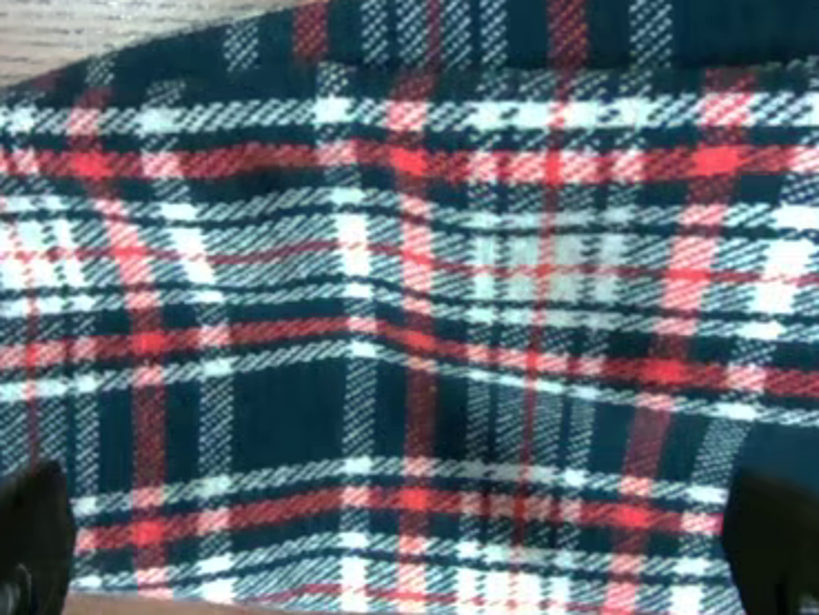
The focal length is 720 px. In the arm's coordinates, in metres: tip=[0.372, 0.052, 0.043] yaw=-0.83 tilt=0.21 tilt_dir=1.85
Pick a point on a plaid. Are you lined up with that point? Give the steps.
Plaid: at (498, 240)
Going straight down, the gripper lands at: (461, 335)
Gap right in the image ≈ 0.006 m
Gap up in the image ≈ 0.020 m
Image right, in the arm's axes = (cos(yaw), sin(yaw)) = (cos(-0.83), sin(-0.83)) = (0.675, -0.738)
Image up, in the arm's axes = (-sin(yaw), cos(yaw)) = (0.738, 0.675)
Move = gap right × image right + gap up × image up = 0.006 × (0.675, -0.738) + 0.020 × (0.738, 0.675) = (0.019, 0.009) m
Goal = tip + move = (0.372, 0.052) + (0.019, 0.009) = (0.391, 0.061) m
Length of the move = √(0.019² + 0.009²) = 0.021 m
Lined up (within 0.02 m)? 0.021 ≥ 0.02, so no
